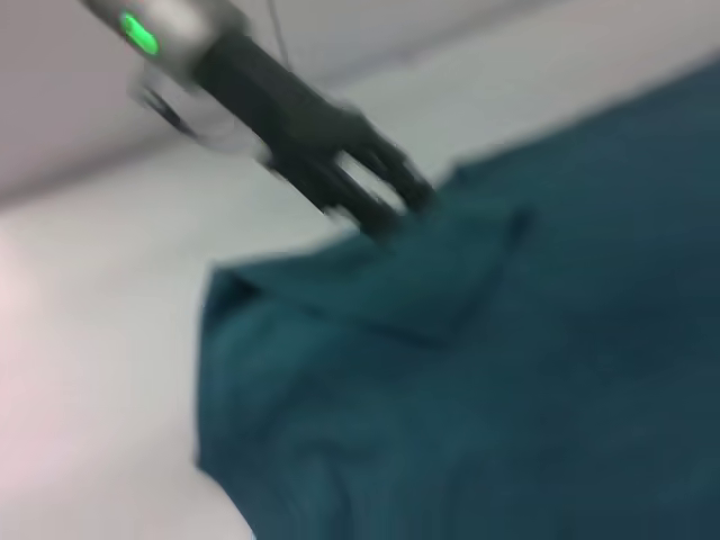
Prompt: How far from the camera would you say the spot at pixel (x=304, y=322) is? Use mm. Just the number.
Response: 525

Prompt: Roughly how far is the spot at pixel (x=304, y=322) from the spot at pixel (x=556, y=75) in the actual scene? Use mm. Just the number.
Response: 462

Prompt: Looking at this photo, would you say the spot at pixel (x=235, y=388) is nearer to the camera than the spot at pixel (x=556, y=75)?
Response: yes

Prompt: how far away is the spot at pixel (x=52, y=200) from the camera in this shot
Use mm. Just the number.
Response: 790

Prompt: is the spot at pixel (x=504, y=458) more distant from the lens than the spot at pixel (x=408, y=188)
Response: no

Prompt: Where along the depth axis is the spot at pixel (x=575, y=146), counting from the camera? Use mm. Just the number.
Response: 652

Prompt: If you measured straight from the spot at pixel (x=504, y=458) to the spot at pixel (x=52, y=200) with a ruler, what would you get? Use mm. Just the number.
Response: 624

